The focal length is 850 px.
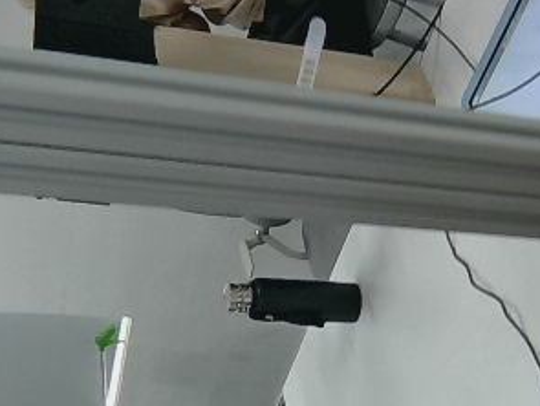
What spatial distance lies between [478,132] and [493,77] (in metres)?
0.610

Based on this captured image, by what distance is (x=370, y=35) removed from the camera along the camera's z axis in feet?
5.180

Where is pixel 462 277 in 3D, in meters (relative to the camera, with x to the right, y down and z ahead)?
(0.251, 0.096, 1.091)

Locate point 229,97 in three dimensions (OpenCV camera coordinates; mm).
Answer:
(-18, -47, 393)

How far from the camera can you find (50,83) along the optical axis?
369 mm

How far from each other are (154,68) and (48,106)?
0.052 m

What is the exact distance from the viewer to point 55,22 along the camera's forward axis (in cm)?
105.4

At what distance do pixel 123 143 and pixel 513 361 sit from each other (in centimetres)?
69.3

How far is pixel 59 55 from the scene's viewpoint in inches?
15.03

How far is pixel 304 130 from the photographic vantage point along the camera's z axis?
398 millimetres

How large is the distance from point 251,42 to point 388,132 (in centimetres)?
79.4

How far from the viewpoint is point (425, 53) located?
124.7 centimetres

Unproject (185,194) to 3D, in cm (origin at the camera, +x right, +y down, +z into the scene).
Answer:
(-4.1, -0.4, 41.5)

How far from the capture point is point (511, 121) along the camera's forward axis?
440 mm

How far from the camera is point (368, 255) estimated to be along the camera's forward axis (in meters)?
1.400

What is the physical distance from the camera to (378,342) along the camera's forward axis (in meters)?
1.332
